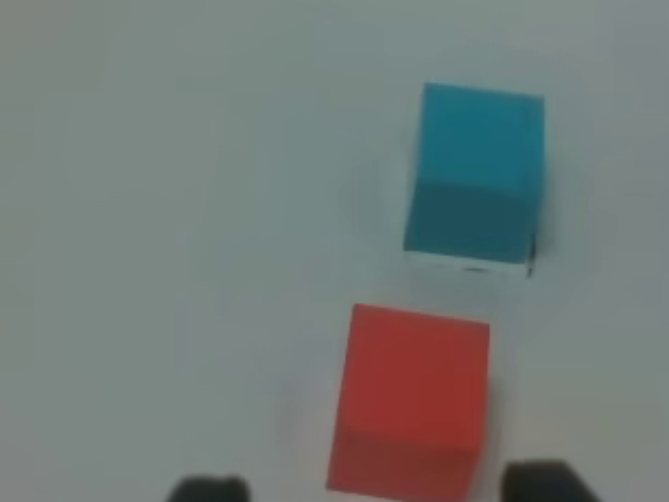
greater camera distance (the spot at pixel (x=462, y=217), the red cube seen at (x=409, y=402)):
spot at pixel (x=462, y=217)
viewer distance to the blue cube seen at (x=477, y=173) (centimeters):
40.1
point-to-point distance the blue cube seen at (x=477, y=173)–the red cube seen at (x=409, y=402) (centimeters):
8.6
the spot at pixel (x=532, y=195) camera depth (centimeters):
40.0
